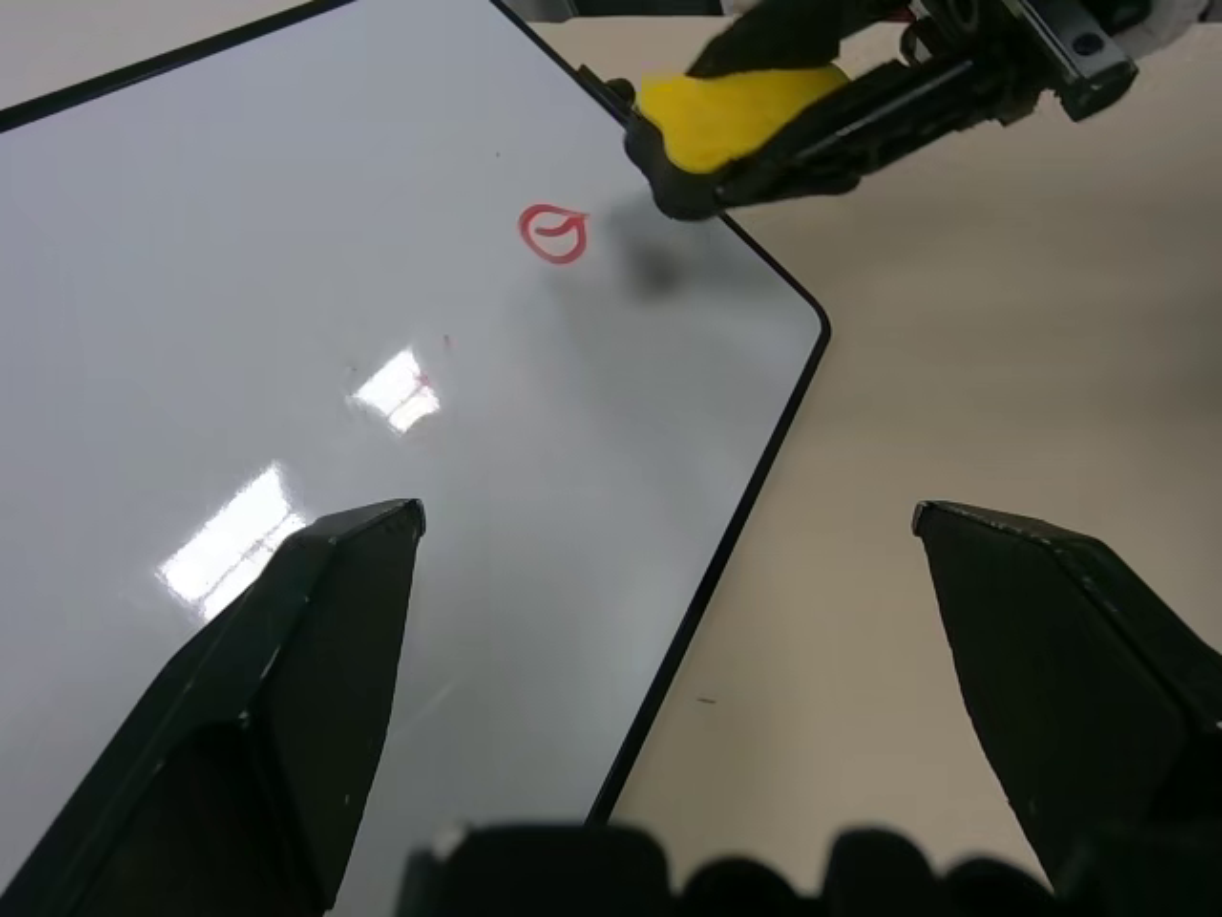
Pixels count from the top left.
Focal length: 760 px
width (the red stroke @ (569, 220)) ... 2.3 cm
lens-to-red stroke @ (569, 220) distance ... 24.2 cm
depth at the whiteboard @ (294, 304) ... 18.0 cm
